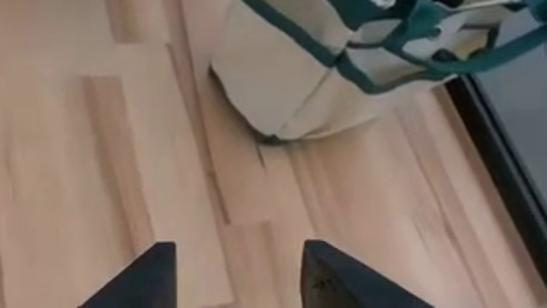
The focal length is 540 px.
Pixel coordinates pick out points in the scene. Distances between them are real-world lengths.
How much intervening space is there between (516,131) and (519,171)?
5.177 feet

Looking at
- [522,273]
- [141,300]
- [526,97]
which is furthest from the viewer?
[526,97]

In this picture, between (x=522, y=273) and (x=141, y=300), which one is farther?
(x=522, y=273)

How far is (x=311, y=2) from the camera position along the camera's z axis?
0.30 metres

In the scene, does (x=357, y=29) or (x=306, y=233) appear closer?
(x=357, y=29)

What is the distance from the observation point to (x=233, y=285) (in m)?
0.34

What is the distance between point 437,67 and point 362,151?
0.11 meters

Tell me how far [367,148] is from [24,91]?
0.860 ft

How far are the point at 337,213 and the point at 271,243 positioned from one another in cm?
6.0

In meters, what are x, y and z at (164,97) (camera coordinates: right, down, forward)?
(-0.080, -0.041, 0.393)

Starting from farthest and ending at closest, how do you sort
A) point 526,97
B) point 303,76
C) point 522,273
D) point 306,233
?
point 526,97 → point 522,273 → point 306,233 → point 303,76

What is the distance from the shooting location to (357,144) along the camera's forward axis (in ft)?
1.45

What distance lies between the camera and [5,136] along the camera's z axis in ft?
1.08

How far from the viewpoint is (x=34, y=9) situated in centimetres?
38.7

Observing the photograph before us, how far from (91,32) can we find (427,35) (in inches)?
9.30

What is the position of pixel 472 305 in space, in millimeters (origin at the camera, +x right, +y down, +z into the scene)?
(141, 109, 410)

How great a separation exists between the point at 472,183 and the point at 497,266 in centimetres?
7.1

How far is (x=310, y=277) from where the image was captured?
3.99 inches

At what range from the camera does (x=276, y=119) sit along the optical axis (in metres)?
0.37

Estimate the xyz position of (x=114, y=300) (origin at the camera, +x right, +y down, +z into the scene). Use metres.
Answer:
(-0.022, 0.021, 0.074)

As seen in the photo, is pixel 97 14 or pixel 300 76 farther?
pixel 97 14

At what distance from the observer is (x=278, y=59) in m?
0.33

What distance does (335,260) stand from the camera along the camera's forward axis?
0.319ft
